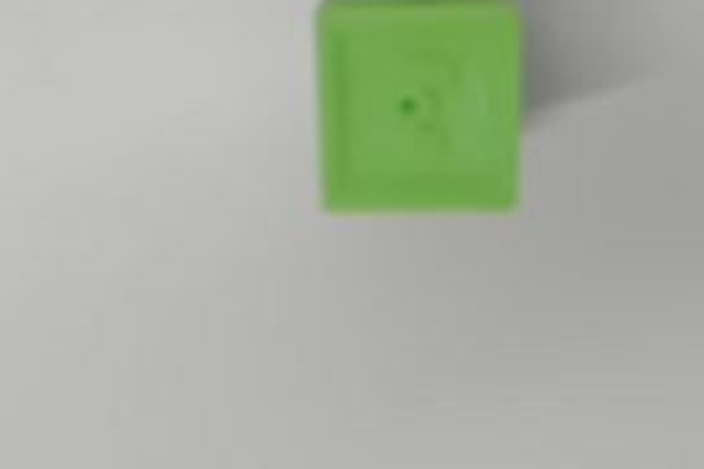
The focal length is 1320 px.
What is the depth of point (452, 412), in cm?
49.2
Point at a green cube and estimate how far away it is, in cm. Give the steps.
Pixel: (421, 66)
Endpoints: (319, 100), (520, 100)
Size in pixels = 520 − 319 = 201 px
True size ≈ 5.4 cm
Distance = focal length × true size ÷ size in pixels = 1320 × 5.4 ÷ 201 = 35.5 cm
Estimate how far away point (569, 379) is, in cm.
48.7
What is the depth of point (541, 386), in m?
0.488
